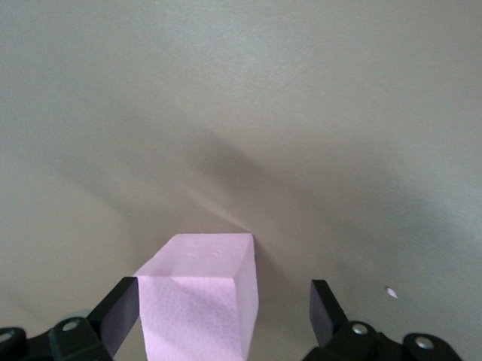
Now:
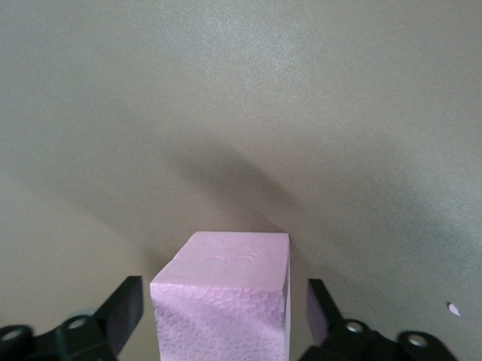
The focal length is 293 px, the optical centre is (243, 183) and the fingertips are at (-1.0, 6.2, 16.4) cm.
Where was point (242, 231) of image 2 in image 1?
[214, 232]
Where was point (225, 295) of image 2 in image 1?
[191, 283]
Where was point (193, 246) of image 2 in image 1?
[172, 246]
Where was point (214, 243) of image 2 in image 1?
[189, 243]
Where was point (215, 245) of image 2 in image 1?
[189, 245]
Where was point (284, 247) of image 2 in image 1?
[245, 245]
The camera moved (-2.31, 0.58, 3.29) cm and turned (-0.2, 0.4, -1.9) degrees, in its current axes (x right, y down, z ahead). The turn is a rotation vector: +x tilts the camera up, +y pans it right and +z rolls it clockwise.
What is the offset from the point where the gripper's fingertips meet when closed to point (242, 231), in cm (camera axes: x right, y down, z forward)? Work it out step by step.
In image 1: (214, 232)
Lens distortion: small
Without the rotation = (214, 232) rotated by (0.2, -0.4, 1.9) degrees = (210, 230)
Shift in x = 210 - 242 = -32 px
Pixels from centre = 210 - 243 = -33 px
Depth = (focal length * move right - pixels from centre * move ahead) / shift = (293 * (-2.31) - (-33) * 3.29) / (-32) = (-676.83 - (-108.57)) / (-32) = -568.26 / (-32) = 17.8 cm
Right of the camera = (x - centre x) * depth / focal length = (242 - 243) * 17.8 / 293 = -0.1 cm
Down from the camera = (y - centre y) * depth / focal length = (231 - 183) * 17.8 / 293 = 2.9 cm
From the fingertips = (right, down, depth) - fingertips = (-0.1, 2.9, 17.8) - (-1.0, 6.2, 16.4) = (0.9, -3.3, 1.4) cm
Between the fingers? no
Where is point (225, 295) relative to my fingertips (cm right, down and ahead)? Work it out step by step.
In image 1: (191, 283)
Lens distortion: small
Without the rotation = (191, 283) rotated by (0.2, -0.4, 1.9) degrees = (186, 280)
Shift in x = 186 - 225 = -39 px
Pixels from centre = 186 - 243 = -57 px
Depth = (focal length * move right - pixels from centre * move ahead) / shift = (293 * (-2.31) - (-57) * 3.29) / (-39) = (-676.83 - (-187.53)) / (-39) = -489.3 / (-39) = 12.5 cm
Right of the camera = (x - centre x) * depth / focal length = (225 - 243) * 12.5 / 293 = -0.8 cm
Down from the camera = (y - centre y) * depth / focal length = (295 - 183) * 12.5 / 293 = 4.8 cm
From the fingertips = (right, down, depth) - fingertips = (-0.8, 4.8, 12.5) - (-1.0, 6.2, 16.4) = (0.2, -1.4, -3.9) cm
Between the fingers? maybe
